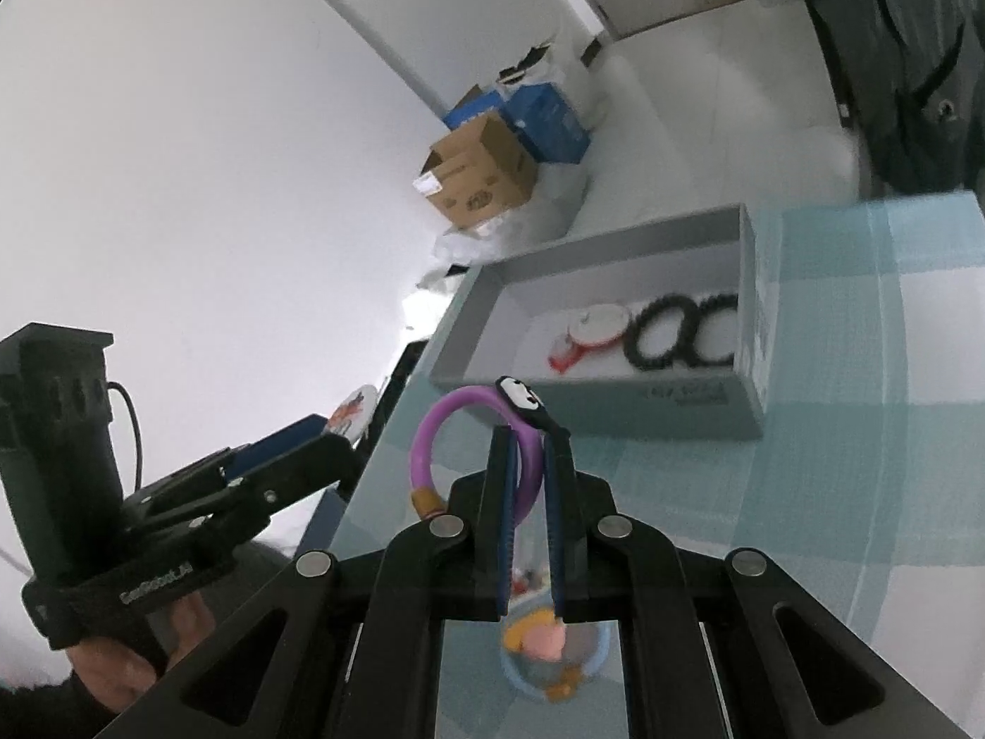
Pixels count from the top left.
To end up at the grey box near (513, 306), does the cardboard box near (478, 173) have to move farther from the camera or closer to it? closer
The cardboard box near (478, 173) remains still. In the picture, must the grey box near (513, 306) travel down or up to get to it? up
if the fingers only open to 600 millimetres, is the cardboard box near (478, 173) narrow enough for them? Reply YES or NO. YES
